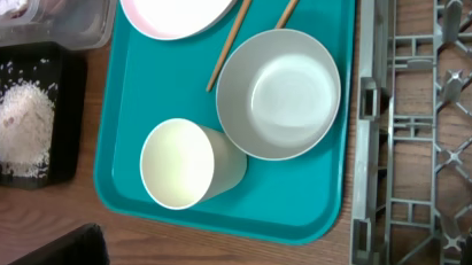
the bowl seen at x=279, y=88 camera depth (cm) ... 37.8
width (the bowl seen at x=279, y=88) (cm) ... 11.6
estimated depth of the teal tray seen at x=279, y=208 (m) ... 0.368
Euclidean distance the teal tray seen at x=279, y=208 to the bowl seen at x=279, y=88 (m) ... 0.119
